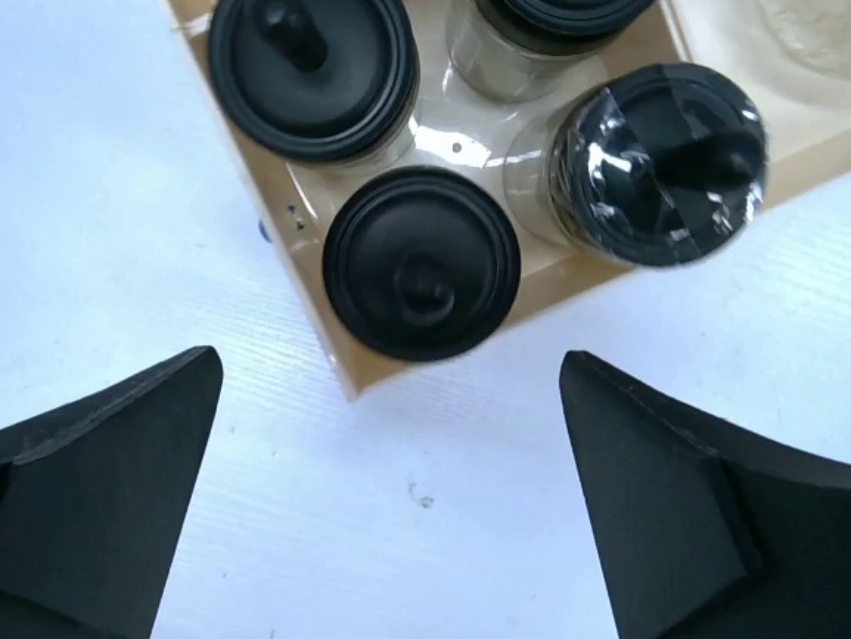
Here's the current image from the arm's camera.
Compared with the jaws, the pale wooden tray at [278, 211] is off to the left.
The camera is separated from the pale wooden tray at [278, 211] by 23 centimeters.
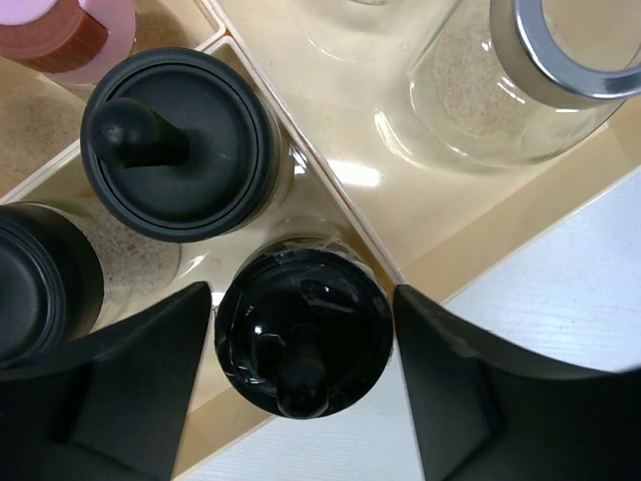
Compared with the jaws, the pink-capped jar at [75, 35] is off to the left.
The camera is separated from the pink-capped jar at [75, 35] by 12 centimeters.
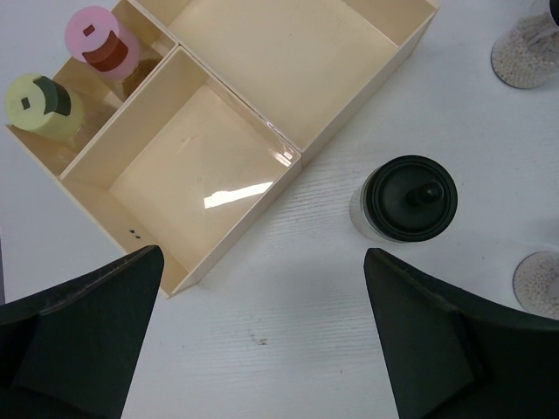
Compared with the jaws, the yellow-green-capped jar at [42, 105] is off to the left.
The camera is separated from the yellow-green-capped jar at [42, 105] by 27 centimeters.
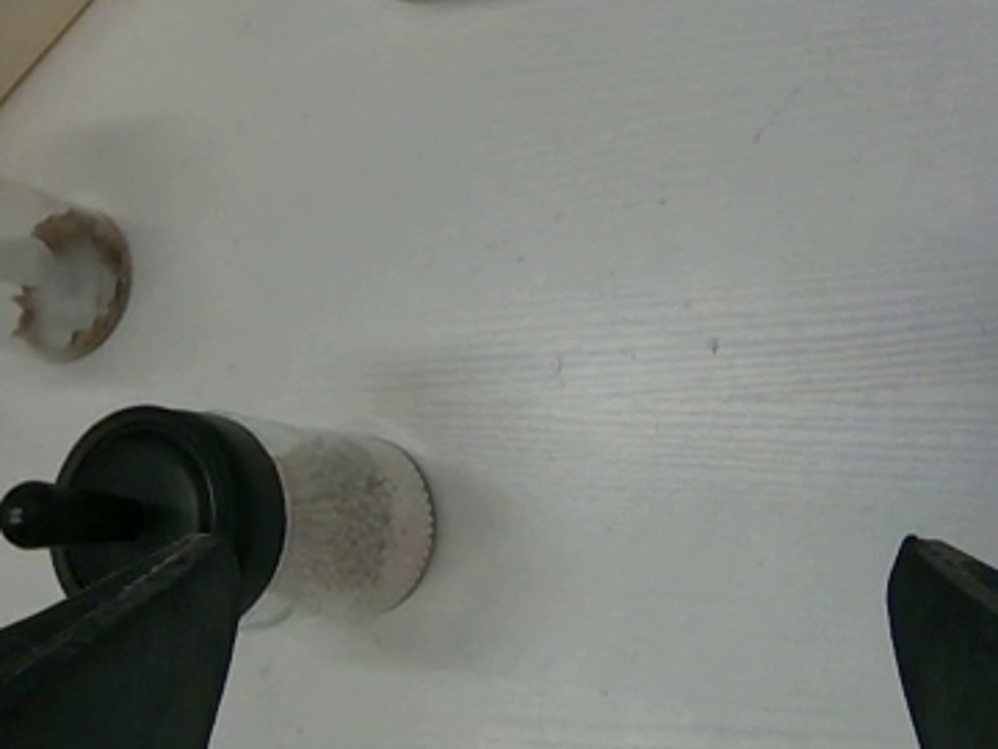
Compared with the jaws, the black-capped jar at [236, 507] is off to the left.
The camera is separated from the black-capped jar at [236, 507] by 28 centimeters.
